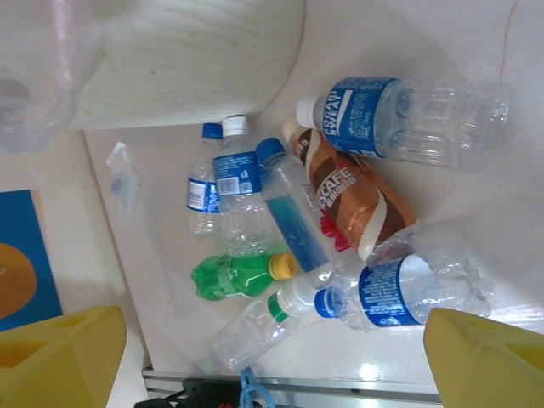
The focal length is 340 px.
The scene depth at the point at [355, 254] is 31 centimetres.
The scene depth at the point at [36, 300] is 72 centimetres.
The scene depth at the point at [297, 307] is 37 centimetres.
